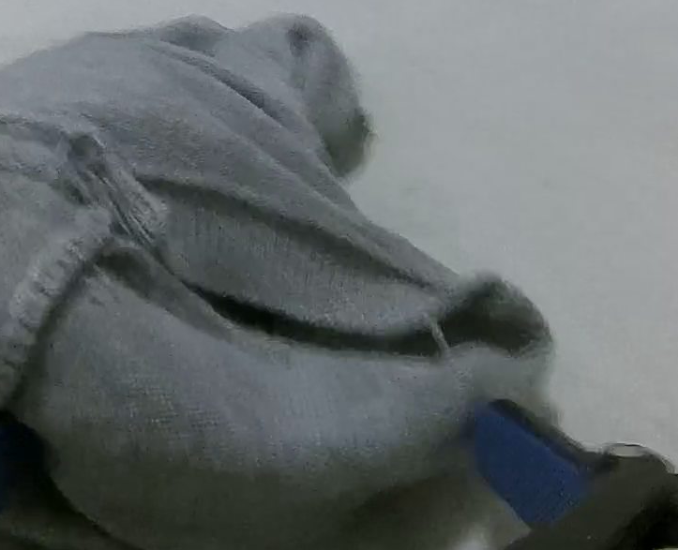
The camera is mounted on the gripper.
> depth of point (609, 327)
21.2 cm
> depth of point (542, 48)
37.2 cm
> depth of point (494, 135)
29.7 cm
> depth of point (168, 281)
11.9 cm
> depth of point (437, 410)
13.2 cm
